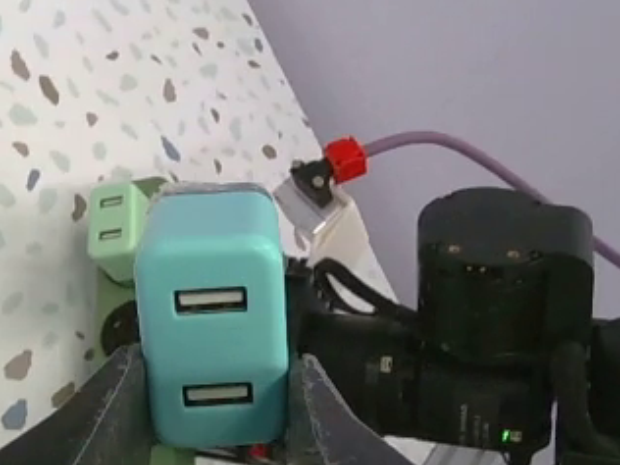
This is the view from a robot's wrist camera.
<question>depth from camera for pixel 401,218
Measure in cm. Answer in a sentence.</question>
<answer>Measured from the camera, pixel 401,218 is 75.1cm away.</answer>
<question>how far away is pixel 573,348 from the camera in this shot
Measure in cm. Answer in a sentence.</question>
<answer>From the lens, pixel 573,348 is about 32.0cm away.</answer>
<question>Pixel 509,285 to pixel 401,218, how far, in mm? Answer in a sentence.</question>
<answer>Pixel 401,218 lies at a distance from pixel 509,285 of about 449mm.</answer>
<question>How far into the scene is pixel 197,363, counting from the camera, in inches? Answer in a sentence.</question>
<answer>The estimated depth of pixel 197,363 from the camera is 5.1in.</answer>
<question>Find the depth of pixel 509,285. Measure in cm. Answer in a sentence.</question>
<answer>From the viewpoint of this photo, pixel 509,285 is 30.3cm away.</answer>
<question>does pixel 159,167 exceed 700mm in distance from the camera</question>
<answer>no</answer>
